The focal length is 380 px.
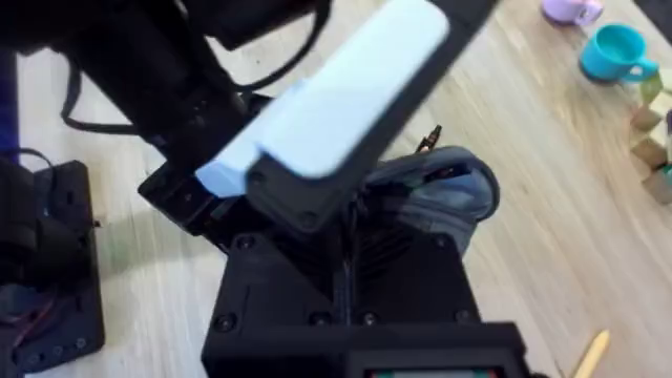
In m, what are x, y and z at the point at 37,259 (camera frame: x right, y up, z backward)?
(-0.253, -0.064, -0.320)

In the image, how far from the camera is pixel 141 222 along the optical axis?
0.40 m

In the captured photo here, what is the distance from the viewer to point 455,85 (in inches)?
17.78

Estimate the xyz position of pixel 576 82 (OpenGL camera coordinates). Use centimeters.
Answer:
(27.7, 11.9, -44.9)

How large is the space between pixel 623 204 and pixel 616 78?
149mm

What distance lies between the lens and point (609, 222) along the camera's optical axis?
38.5 cm

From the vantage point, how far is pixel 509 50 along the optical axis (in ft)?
1.54

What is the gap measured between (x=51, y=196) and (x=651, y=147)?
621 mm

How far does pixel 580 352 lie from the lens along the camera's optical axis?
0.34m

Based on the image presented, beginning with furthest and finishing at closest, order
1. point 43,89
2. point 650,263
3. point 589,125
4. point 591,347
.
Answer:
point 43,89 → point 589,125 → point 650,263 → point 591,347

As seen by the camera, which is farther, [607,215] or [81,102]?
[81,102]

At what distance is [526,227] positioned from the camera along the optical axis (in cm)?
38.6

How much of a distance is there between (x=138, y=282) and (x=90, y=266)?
0.05m

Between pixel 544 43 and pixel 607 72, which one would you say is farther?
pixel 544 43

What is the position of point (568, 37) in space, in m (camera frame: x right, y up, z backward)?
(0.282, 0.182, -0.475)

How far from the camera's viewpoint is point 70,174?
40.9cm

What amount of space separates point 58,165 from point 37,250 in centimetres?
13.6

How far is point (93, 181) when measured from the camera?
0.42 m

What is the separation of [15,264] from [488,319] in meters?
0.39

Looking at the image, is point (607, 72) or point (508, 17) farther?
point (508, 17)

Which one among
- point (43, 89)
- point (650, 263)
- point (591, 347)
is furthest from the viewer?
point (43, 89)

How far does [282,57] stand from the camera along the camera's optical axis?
47.5 cm

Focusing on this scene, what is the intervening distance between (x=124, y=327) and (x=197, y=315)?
69 millimetres
